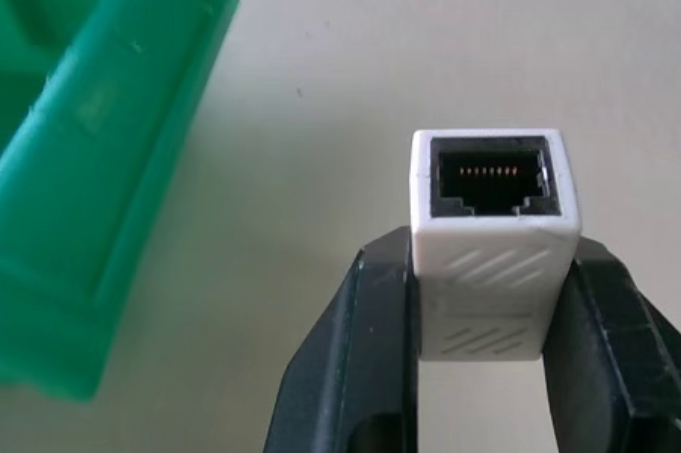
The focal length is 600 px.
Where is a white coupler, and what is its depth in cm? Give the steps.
Pixel: (489, 239)
Endpoints: (412, 244), (577, 244)
Apparent size = 577 - 412 = 165 px
Physical size ≈ 2.0 cm
Distance = focal length * physical size / apparent size = 600 * 2.0 / 165 = 7.3 cm
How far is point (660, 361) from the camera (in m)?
0.065
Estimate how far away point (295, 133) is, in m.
0.168
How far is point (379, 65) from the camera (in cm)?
19.2
